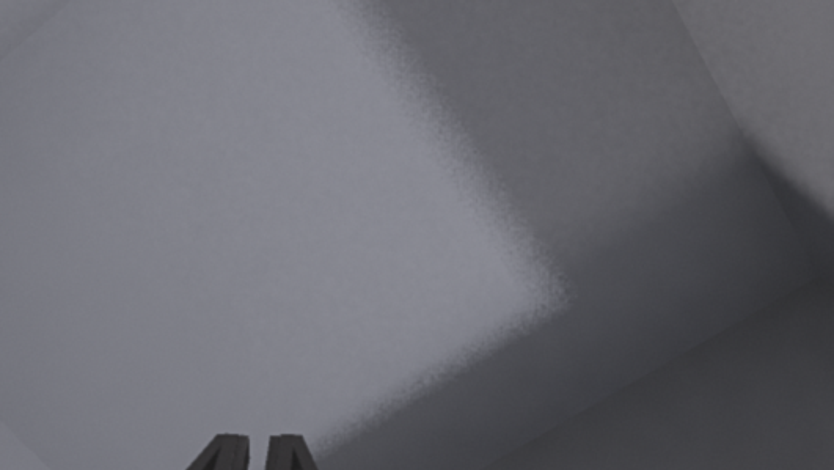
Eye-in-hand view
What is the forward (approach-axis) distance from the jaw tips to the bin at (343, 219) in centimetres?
11.0 cm.
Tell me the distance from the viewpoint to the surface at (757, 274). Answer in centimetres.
23.5 cm.
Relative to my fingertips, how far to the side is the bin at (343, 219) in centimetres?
Right: 1.8 cm.
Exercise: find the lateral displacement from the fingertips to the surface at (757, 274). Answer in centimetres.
Right: 17.3 cm.
